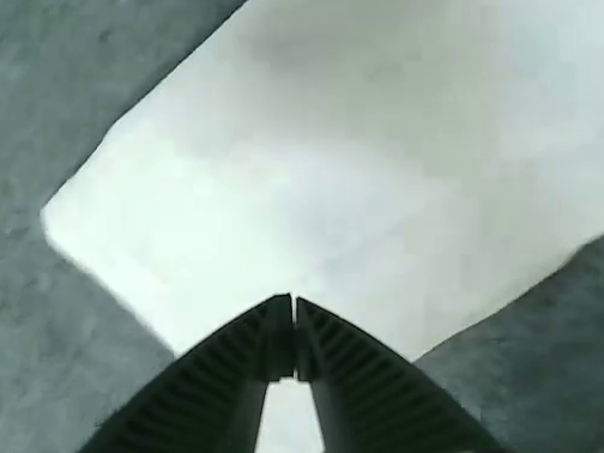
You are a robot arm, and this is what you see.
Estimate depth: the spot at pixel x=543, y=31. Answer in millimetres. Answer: 185 mm.
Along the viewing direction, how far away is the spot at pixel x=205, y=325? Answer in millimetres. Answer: 229 mm.
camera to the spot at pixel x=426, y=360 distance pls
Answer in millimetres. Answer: 219 mm.
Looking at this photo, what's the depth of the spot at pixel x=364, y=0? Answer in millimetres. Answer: 191 mm.
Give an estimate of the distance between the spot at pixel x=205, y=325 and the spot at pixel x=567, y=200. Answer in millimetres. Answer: 151 mm.
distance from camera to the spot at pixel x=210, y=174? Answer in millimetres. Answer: 213 mm.
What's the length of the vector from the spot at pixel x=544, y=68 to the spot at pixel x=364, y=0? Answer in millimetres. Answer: 68 mm.
